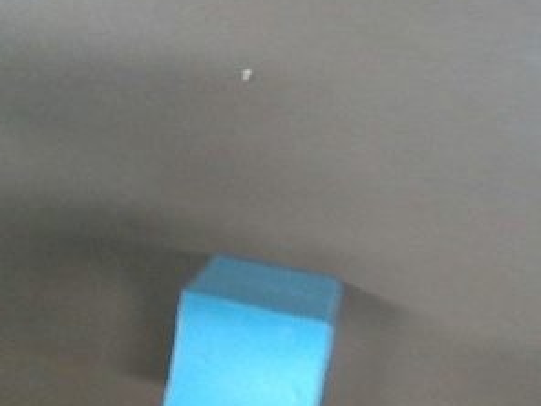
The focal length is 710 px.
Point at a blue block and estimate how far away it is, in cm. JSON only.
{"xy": [249, 363], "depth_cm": 27.1}
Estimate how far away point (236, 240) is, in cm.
32.9
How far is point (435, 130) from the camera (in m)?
0.314
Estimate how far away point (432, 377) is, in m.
0.333
